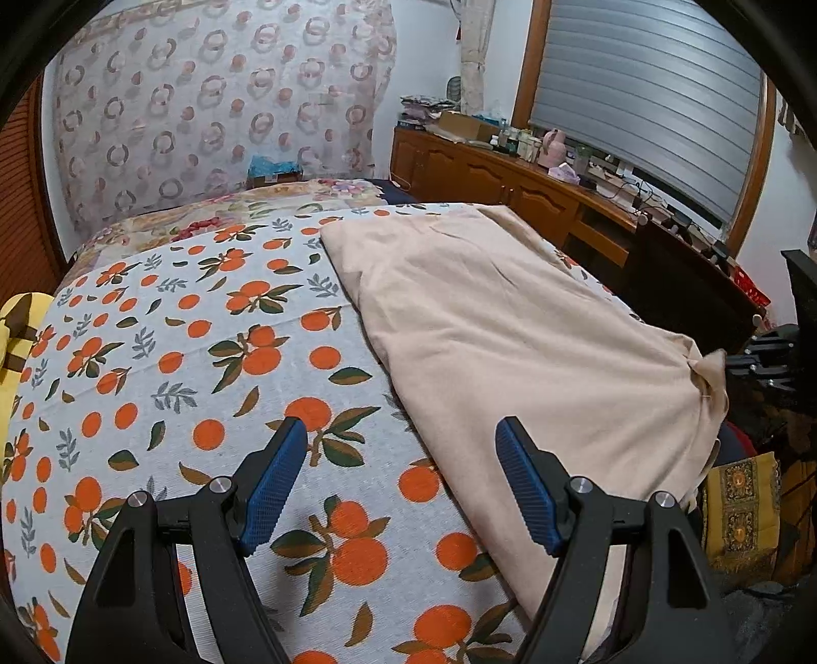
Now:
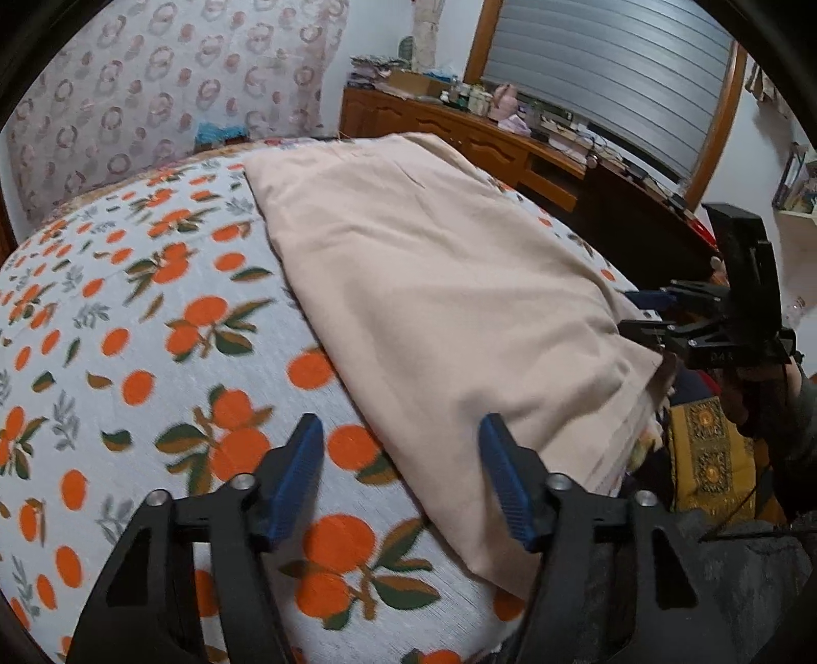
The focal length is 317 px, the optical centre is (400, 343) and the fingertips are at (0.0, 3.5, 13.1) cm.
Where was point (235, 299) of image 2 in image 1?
[338, 403]
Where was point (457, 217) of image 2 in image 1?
[545, 317]
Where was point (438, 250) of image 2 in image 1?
[529, 354]
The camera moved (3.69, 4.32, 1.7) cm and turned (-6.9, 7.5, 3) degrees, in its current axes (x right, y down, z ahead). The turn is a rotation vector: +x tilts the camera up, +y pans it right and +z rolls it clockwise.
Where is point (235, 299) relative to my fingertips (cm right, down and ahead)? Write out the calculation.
Same point in image 1: (338, 403)
Lens distortion: too large to triangulate
Depth ~ 16.9 cm
Right of the camera ~ -9.8 cm
Down from the camera ~ -2.7 cm
From the fingertips = (right, down, depth) - fingertips = (-9.8, -2.7, 16.9) - (0.0, 3.5, 13.1) = (-9.8, -6.2, 3.8) cm
Between the fingers? no
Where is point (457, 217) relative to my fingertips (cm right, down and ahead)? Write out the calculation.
Same point in image 1: (545, 317)
Lens distortion: too large to triangulate
Depth ~ 21.1 cm
Right of the camera ~ 4.1 cm
Down from the camera ~ -9.0 cm
From the fingertips = (right, down, depth) - fingertips = (4.1, -9.0, 21.1) - (0.0, 3.5, 13.1) = (4.1, -12.5, 8.0) cm
Between the fingers? no
